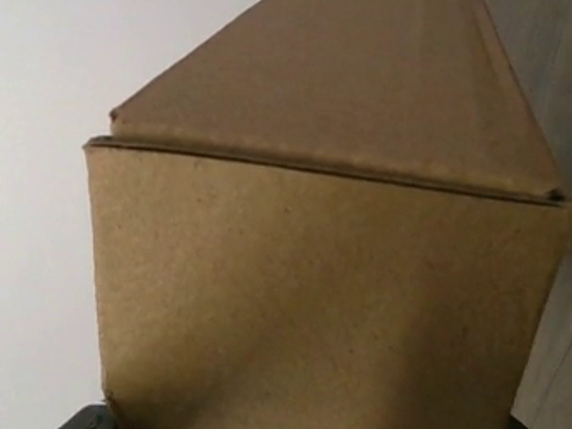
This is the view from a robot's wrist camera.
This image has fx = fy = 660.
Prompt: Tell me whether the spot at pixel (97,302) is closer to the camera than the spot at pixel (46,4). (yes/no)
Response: yes

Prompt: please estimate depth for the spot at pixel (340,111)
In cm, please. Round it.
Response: 8

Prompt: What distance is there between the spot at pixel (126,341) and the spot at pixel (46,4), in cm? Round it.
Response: 32

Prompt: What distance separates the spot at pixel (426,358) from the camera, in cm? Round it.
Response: 7

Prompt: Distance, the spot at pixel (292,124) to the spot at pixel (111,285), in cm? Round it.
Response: 3

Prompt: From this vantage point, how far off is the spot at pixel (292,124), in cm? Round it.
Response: 7

